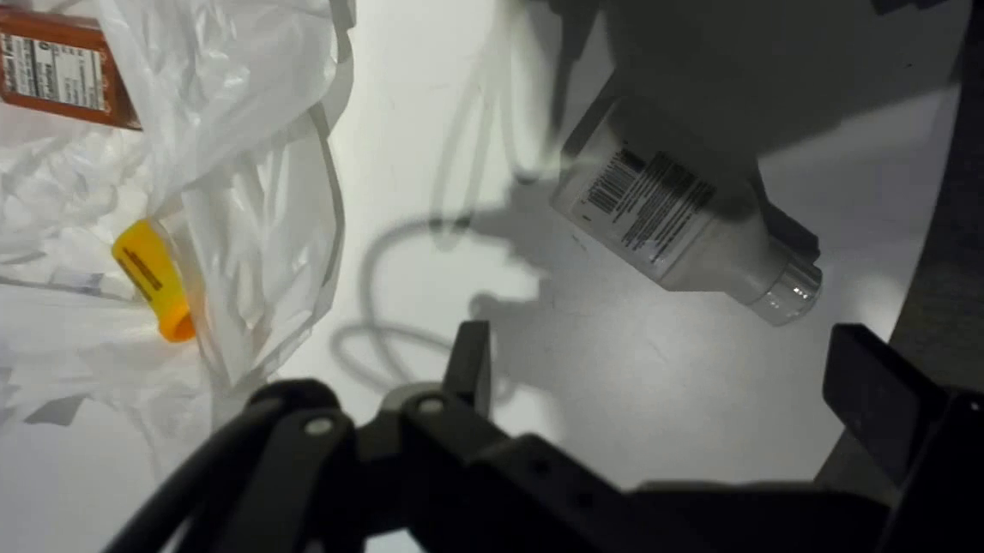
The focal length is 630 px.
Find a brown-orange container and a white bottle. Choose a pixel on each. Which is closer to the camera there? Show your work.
Brown-orange container: at (54, 74), depth: about 28.9 cm
White bottle: at (651, 201), depth: about 24.2 cm
Comparison: 24.2 < 28.9
Closer: white bottle
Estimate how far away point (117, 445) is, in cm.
42.0
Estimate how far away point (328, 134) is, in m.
0.319
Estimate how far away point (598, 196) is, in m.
0.248
